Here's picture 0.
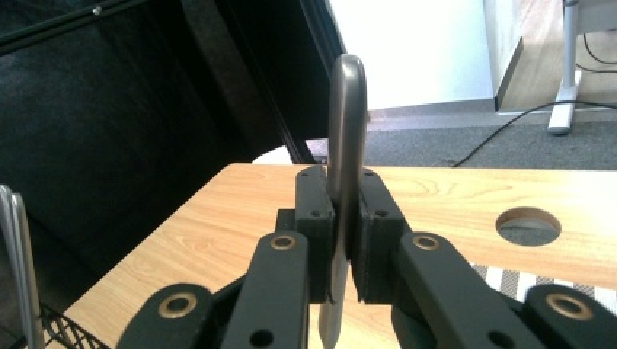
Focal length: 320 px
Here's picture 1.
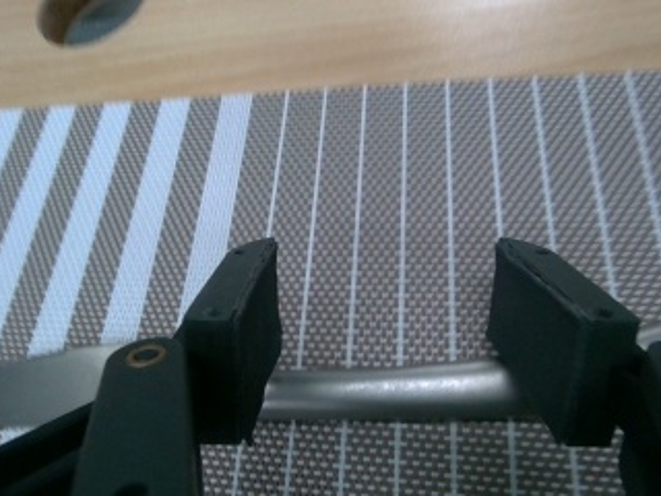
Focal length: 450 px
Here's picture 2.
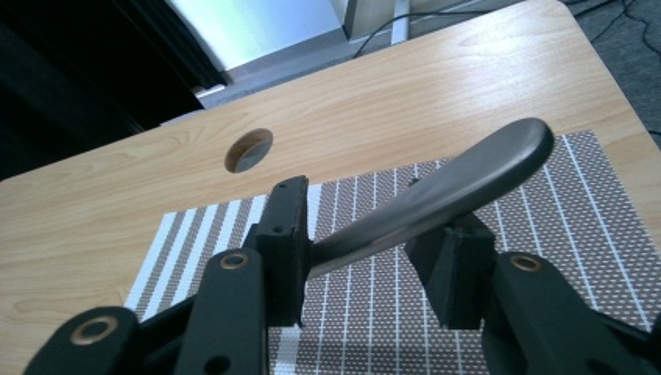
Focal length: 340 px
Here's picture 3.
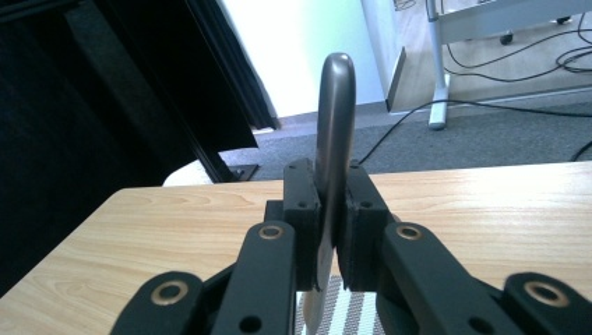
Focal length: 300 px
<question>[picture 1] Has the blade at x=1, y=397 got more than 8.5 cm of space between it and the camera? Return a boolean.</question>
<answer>True</answer>
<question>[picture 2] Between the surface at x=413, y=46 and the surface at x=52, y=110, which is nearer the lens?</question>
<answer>The surface at x=413, y=46</answer>
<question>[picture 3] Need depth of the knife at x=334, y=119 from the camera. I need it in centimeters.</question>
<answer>7.8 cm</answer>
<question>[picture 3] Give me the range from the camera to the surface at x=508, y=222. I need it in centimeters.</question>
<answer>25.3 cm</answer>
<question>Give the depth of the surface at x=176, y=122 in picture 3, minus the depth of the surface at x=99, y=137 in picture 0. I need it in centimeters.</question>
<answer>38.8 cm</answer>
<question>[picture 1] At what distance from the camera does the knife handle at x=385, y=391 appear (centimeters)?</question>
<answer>10.5 cm</answer>
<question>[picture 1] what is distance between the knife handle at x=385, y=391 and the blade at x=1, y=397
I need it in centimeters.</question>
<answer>9.2 cm</answer>
